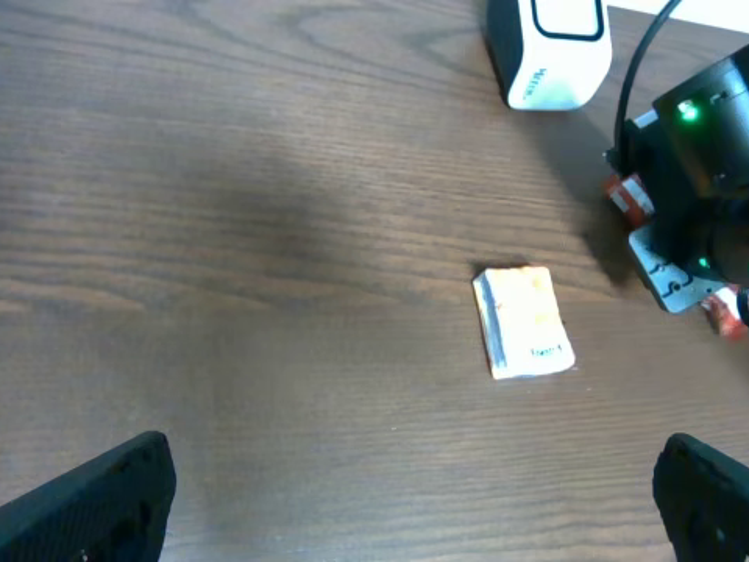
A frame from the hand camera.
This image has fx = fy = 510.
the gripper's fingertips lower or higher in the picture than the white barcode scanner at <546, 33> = lower
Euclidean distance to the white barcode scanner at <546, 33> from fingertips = 40.5 cm
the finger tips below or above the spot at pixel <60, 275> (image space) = below
